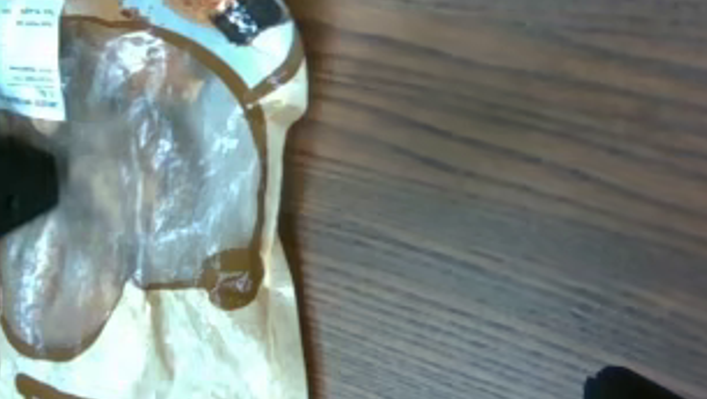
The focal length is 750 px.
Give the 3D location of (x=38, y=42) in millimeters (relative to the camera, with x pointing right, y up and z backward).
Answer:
(-100, 49, -224)

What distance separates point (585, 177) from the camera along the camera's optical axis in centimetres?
22.6

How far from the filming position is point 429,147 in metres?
0.23

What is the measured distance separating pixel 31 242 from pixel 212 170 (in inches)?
3.28

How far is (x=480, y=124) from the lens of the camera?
9.00 inches

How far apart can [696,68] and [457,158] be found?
66mm

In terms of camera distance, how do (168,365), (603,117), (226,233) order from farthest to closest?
(168,365)
(226,233)
(603,117)

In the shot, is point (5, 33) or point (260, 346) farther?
point (260, 346)

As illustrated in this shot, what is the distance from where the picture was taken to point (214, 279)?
24.9 cm

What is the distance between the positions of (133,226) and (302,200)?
0.06 metres

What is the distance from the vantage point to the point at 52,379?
0.907ft

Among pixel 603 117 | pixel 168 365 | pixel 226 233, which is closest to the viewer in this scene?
pixel 603 117

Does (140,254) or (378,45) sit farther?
(140,254)

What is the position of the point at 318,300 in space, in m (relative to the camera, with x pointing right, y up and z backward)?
(-0.013, -0.034, -0.263)

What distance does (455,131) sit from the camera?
0.759 ft

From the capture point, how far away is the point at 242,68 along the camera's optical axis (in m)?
0.22

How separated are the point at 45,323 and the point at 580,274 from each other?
0.605ft

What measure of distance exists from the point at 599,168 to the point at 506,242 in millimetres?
34

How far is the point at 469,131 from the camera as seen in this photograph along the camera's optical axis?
0.23m

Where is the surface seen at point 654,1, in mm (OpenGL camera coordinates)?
(77, 52, -207)

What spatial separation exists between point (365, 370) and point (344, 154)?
75 mm

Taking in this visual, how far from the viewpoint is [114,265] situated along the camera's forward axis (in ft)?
0.84
